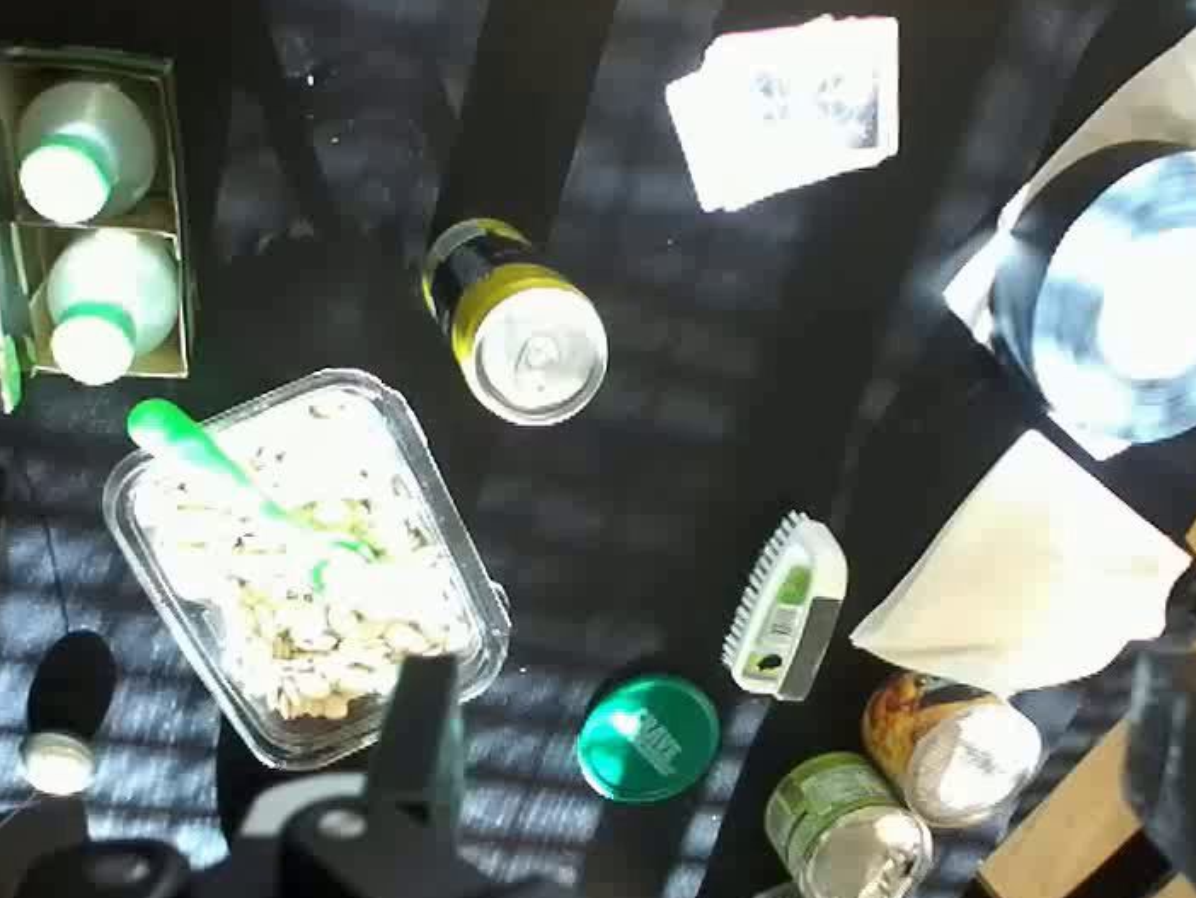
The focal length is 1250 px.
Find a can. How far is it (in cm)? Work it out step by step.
Location: (517, 317)
Edge pixels: (454, 351), (575, 287)
Span in pixels = √((575 − 454)² + (351 − 287)²) = 137 px
Physical span ≈ 5.3 cm
Distance from the camera = focal length × physical span ÷ span in pixels = 1250 × 5.3 ÷ 137 = 48.4 cm
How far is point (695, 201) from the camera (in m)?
0.628
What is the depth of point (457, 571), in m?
0.607
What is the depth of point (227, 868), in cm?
11.7
